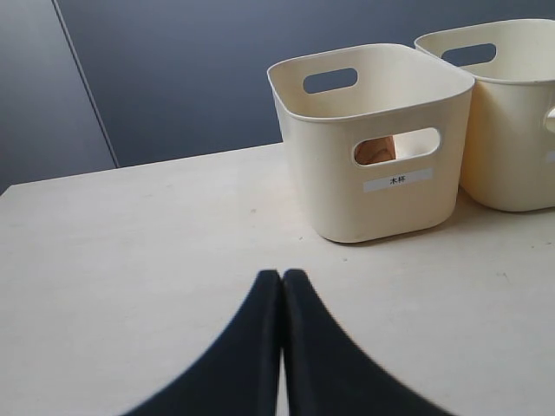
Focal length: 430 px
Operator: the surface at 489,294 or the surface at 172,166 nearer to camera
Robot: From the camera's viewpoint, the closer of the surface at 489,294 and the surface at 172,166 is the surface at 489,294.
Operator: the surface at 108,230 or the surface at 61,132 nearer to camera
Robot: From the camera's viewpoint, the closer of the surface at 108,230 and the surface at 61,132 is the surface at 108,230.
Operator: the surface at 13,170 or the surface at 356,275 nearer to camera
Robot: From the camera's viewpoint, the closer of the surface at 13,170 and the surface at 356,275 is the surface at 356,275.
Operator: What distance is the surface at 428,89 from the camera at (cm)?
Robot: Measured from the camera, the surface at 428,89 is 51.3 centimetres away.
